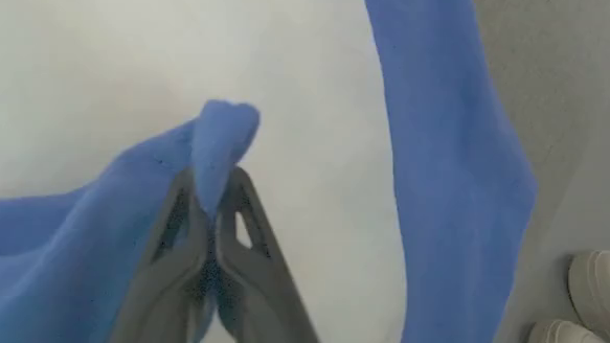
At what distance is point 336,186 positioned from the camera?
0.564ft

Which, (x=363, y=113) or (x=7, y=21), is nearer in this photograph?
(x=7, y=21)

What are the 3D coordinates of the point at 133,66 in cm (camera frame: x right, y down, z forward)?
(-4.9, -3.0, 14.1)

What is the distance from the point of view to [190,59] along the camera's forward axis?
151 millimetres

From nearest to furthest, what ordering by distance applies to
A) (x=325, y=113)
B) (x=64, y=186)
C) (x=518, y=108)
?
(x=64, y=186), (x=325, y=113), (x=518, y=108)

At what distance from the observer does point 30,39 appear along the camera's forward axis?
0.420ft

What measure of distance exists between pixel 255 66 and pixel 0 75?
75 mm

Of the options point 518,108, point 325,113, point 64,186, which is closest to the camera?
point 64,186

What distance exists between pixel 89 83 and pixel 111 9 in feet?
0.081

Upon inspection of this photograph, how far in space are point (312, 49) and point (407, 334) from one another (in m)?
0.100

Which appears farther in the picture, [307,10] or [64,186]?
[307,10]

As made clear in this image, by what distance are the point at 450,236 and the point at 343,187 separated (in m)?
0.051

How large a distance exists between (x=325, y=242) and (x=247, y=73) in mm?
58

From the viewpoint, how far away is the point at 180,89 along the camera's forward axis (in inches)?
5.78

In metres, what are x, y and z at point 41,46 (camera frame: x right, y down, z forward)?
(-0.072, -0.034, 0.129)

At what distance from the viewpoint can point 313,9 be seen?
0.181m

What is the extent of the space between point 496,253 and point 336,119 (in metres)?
0.082

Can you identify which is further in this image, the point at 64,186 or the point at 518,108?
the point at 518,108

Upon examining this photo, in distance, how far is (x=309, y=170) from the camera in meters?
0.167

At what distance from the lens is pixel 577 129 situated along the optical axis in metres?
0.264

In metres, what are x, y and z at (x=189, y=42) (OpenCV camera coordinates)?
(-0.035, -0.039, 0.152)

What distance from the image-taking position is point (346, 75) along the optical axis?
7.24 inches

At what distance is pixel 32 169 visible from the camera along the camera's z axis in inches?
4.81
